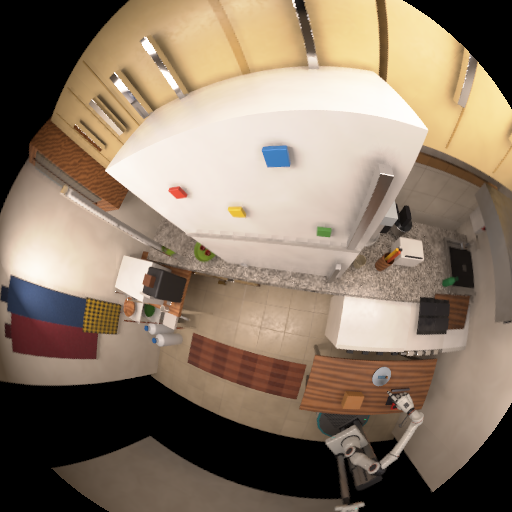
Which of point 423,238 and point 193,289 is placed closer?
point 423,238

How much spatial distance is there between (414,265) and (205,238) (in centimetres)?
150.0

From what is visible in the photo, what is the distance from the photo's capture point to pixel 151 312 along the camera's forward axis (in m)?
1.998

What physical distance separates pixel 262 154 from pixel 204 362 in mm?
2552

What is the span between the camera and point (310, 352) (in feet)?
5.961

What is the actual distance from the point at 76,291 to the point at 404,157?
239.3 centimetres

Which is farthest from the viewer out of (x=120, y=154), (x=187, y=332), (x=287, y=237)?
(x=187, y=332)

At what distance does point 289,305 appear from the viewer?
6.818 feet

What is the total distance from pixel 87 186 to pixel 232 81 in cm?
135.1

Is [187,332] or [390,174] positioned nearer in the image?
[390,174]

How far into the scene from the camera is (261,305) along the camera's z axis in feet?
7.131

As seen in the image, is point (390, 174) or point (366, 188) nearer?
point (390, 174)

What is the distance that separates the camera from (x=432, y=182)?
2.500 ft

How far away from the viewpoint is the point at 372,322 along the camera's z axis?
1.045 m

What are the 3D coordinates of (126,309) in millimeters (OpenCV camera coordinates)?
(-1595, 659, 1718)

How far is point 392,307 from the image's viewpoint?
3.367ft

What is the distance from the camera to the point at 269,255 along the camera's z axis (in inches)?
40.44

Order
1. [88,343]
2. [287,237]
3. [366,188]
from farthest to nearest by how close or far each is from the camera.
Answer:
[88,343] > [287,237] > [366,188]

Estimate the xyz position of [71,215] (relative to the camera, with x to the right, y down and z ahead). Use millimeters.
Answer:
(-1799, -395, 1028)

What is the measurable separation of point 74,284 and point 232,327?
6.497 ft

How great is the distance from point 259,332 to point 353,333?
4.133ft

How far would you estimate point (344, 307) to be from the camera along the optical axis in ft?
3.767

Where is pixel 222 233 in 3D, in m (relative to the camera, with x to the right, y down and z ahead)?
(-0.162, -0.109, 0.844)
